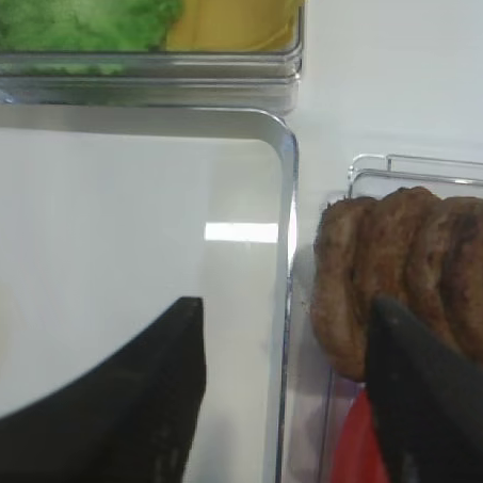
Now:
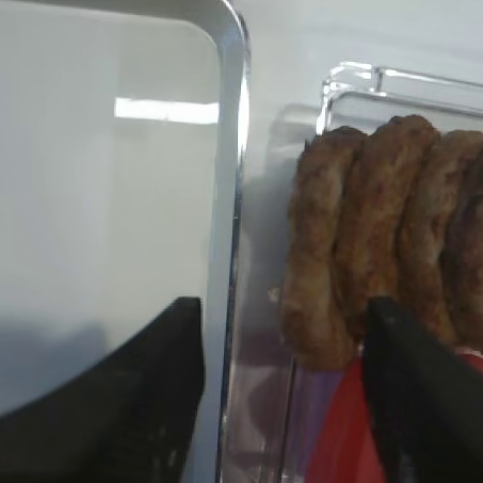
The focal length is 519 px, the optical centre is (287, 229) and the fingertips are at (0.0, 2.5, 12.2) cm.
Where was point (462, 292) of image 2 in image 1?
[456, 311]
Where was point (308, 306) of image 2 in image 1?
[330, 313]
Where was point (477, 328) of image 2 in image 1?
[475, 342]
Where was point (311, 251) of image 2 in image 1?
[329, 271]
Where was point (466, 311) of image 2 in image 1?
[463, 327]
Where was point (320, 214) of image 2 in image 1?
[335, 247]
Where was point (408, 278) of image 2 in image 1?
[415, 302]
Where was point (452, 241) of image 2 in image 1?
[447, 272]
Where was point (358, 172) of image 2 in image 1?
[368, 222]
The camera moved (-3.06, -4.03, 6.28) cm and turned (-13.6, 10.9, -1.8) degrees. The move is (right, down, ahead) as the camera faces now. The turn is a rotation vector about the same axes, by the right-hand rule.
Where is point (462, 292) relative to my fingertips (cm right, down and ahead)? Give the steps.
In image 1: (456, 311)
Lens distortion: small
Without the rotation = (456, 311) rotated by (13.6, -10.9, 1.8) degrees = (350, 189)
Disparity in x = 350 - 462 = -112 px
Pixels from centre = 350 - 287 = 63 px
Depth = (focal length * move right - pixels from centre * move ahead) / disparity = (519 * (-3.06) - 63 * 6.28) / (-112) = (-1588.14 - 395.64) / (-112) = -1983.78 / (-112) = 17.7 cm
Right of the camera = (x - centre x) * depth / focal length = (462 - 287) * 17.7 / 519 = 6.0 cm
Down from the camera = (y - centre y) * depth / focal length = (292 - 229) * 17.7 / 519 = 2.1 cm
Offset = (right, down, depth) - fingertips = (6.0, 2.1, 17.7) - (0.0, 2.5, 12.2) = (6.0, -0.4, 5.5) cm
Would the fingertips close on that exact spot? no
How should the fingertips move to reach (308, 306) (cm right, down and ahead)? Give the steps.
In image 1: (330, 313)
Lens distortion: small
Without the rotation = (330, 313) rotated by (13.6, -10.9, 1.8) degrees = (230, 188)
Disparity in y = 188 - 306 = -118 px
Pixels from centre = 188 - 229 = -41 px
Depth = (focal length * move down - pixels from centre * move ahead) / disparity = (519 * (-4.03) - (-41) * 6.28) / (-118) = (-2091.57 - (-257.48)) / (-118) = -1834.09 / (-118) = 15.5 cm
Right of the camera = (x - centre x) * depth / focal length = (308 - 287) * 15.5 / 519 = 0.6 cm
Down from the camera = (y - centre y) * depth / focal length = (306 - 229) * 15.5 / 519 = 2.3 cm
Offset = (right, down, depth) - fingertips = (0.6, 2.3, 15.5) - (0.0, 2.5, 12.2) = (0.6, -0.2, 3.3) cm
Would the fingertips close on that exact spot? no
